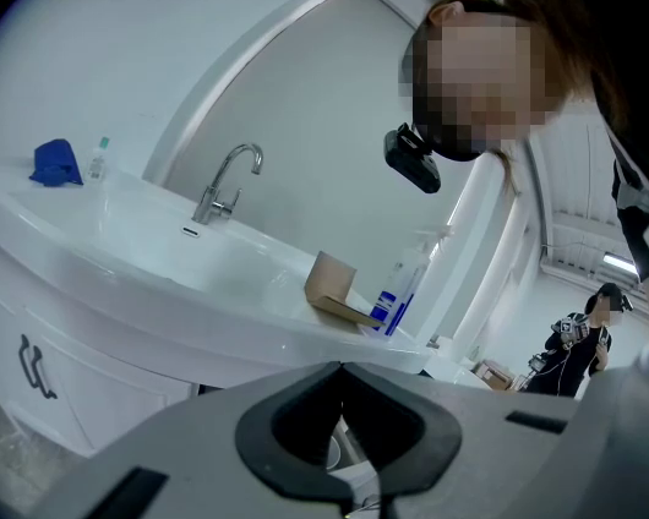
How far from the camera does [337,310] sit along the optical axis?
297 millimetres

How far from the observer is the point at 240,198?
2.399 ft

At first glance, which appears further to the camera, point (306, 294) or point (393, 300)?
point (306, 294)

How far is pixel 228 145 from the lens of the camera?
658 millimetres

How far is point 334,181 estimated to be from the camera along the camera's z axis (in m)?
0.853

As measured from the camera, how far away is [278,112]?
2.246ft

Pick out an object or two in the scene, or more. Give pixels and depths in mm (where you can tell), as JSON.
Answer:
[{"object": "faucet", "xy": [207, 203], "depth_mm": 487}, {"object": "blue cloth", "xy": [55, 162]}, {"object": "sink", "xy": [184, 252]}, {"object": "cardboard box", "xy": [331, 288], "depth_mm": 469}, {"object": "blue-labelled bottle", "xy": [394, 306], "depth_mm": 319}]

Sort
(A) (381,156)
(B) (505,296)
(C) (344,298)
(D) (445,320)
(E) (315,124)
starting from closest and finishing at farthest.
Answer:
(C) (344,298) → (E) (315,124) → (A) (381,156) → (D) (445,320) → (B) (505,296)

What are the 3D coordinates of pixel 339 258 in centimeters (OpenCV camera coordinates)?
(8.0, -0.4, 96.8)

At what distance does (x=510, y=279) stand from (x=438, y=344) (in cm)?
151.0

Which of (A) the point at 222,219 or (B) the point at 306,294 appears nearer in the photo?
(B) the point at 306,294

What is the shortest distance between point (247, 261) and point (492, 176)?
1.706m

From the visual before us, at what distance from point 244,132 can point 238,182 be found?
21.1cm

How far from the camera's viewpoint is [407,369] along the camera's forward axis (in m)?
0.274

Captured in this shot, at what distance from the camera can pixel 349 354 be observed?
0.208 metres

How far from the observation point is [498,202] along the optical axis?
4.604 feet

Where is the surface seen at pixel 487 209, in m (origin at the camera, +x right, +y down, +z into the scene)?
(1.227, -0.408, 1.097)

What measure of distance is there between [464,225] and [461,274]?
1.176 ft
